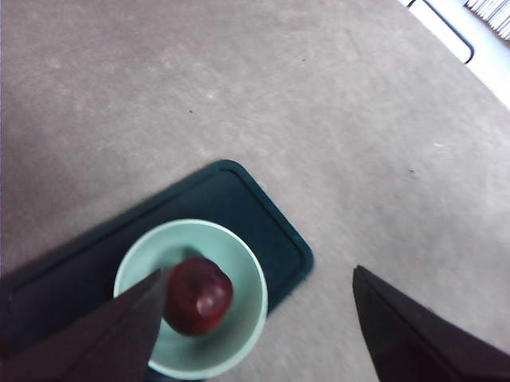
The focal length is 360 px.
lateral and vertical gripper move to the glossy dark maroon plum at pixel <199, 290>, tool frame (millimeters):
left by 50; down by 105
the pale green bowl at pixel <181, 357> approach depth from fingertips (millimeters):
119
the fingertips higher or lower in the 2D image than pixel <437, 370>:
higher
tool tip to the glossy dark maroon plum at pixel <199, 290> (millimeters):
182
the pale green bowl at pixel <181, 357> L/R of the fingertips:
left
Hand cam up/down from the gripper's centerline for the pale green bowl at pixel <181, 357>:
down
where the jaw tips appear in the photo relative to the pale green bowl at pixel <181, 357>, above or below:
above
